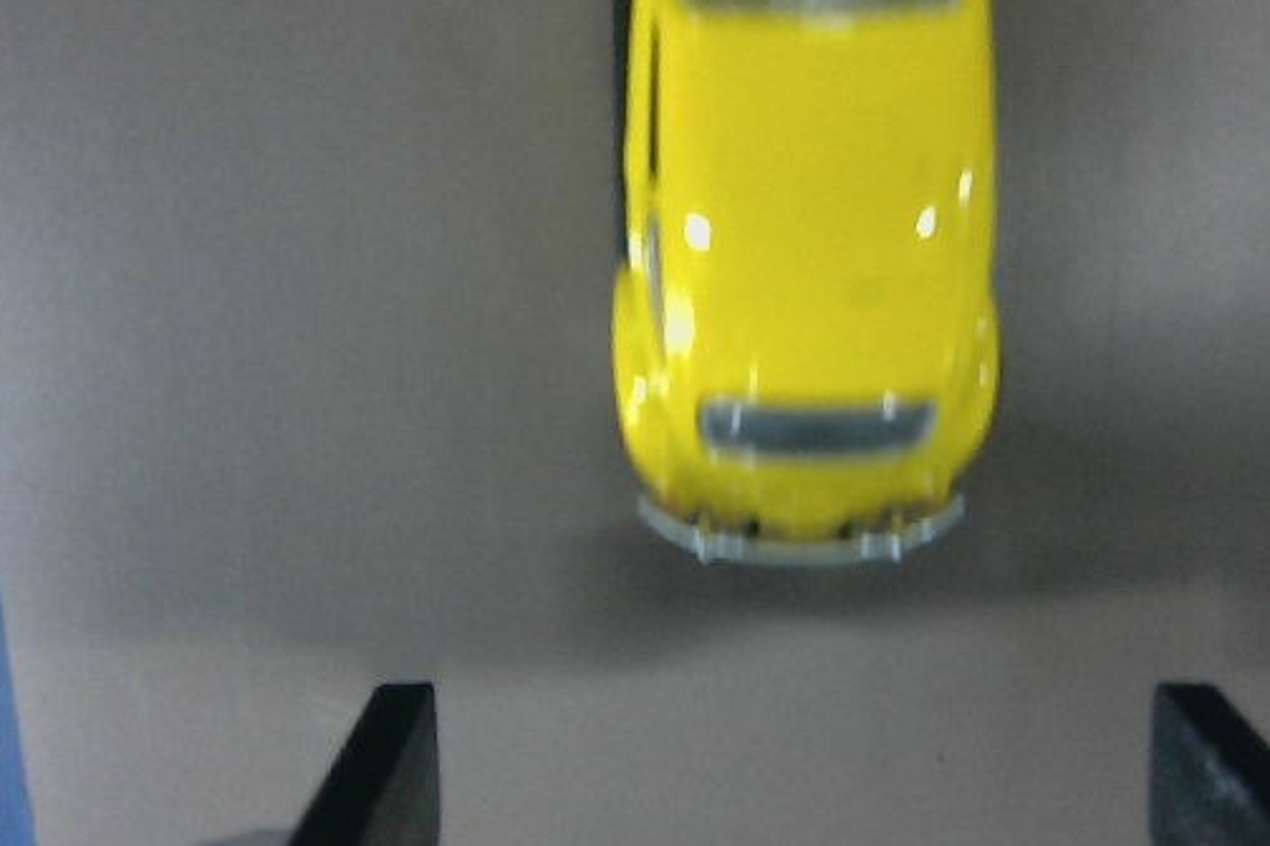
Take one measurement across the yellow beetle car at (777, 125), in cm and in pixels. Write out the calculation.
Actual size ≈ 4.3 cm
Endpoints: (619, 125), (996, 125)
Size in the image = 996 - 619 = 377 px
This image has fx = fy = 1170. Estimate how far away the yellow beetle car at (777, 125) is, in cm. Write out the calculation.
Depth = focal length × actual size / size in the image = 1170 × 4.3 / 377 = 13.3 cm
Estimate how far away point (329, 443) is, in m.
0.166
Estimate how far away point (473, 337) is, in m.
0.163
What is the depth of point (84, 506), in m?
0.167
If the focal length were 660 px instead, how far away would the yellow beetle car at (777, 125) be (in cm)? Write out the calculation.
Depth = focal length × actual size / size in the image = 660 × 4.3 / 377 = 7.5 cm
